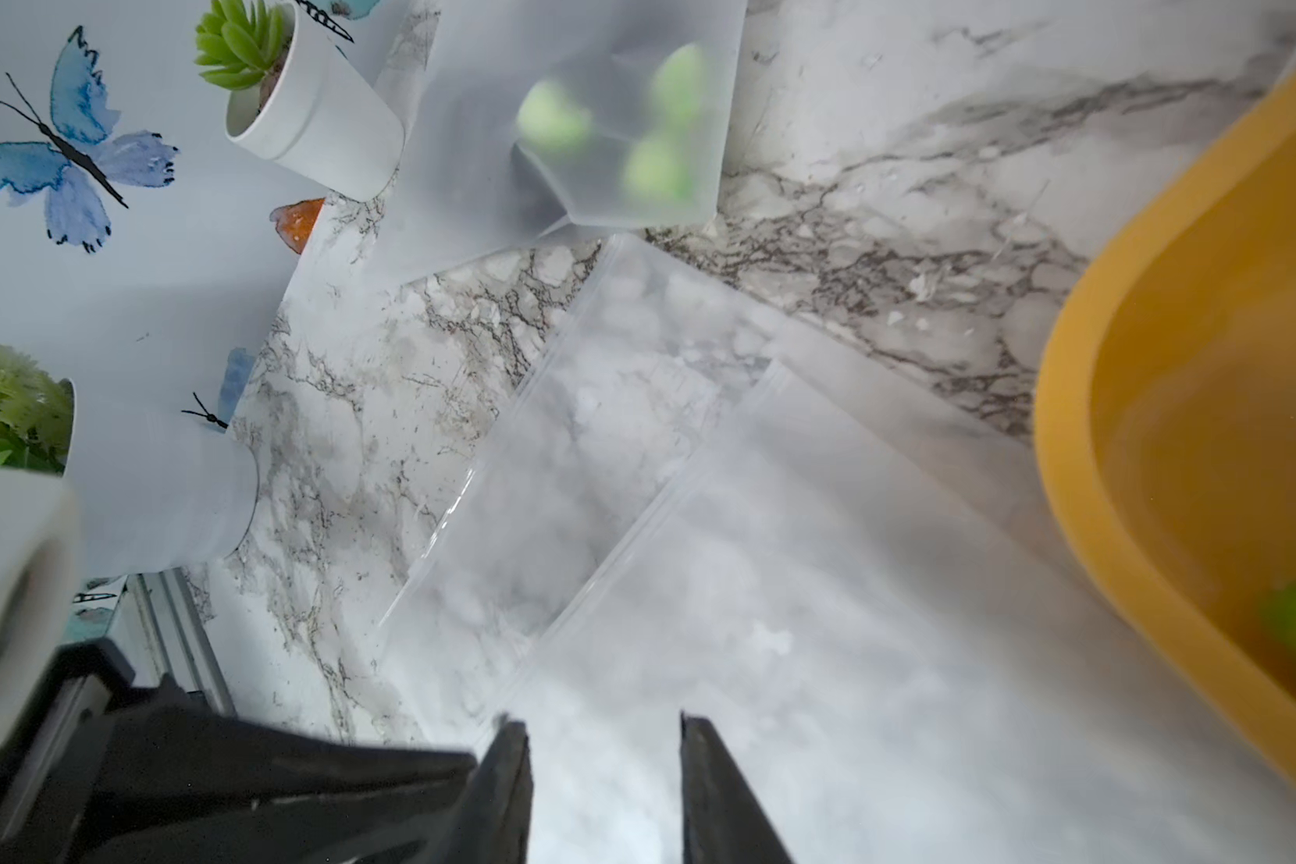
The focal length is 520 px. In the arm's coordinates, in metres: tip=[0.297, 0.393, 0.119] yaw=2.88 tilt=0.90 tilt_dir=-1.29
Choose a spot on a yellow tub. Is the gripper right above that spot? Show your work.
Yellow tub: pixel (1187, 375)
Spot straight below the gripper: (762, 688)
Gap right in the picture ≈ 0.118 m
Gap up in the picture ≈ 0.080 m
Picture right, in the arm's axes = (cos(yaw), sin(yaw)) = (cos(2.88), sin(2.88)) = (-0.966, 0.259)
Picture up, in the arm's axes = (-sin(yaw), cos(yaw)) = (-0.259, -0.966)
Move = gap right × picture right + gap up × picture up = 0.118 × (-0.966, 0.259) + 0.080 × (-0.259, -0.966) = (-0.135, -0.047) m
New position = tip + move = (0.297, 0.393) + (-0.135, -0.047) = (0.162, 0.346) m
Distance to move = √((-0.135)² + (-0.047)²) = 0.143 m
Lined up (within 0.02 m)? 0.143 ≥ 0.02, so no
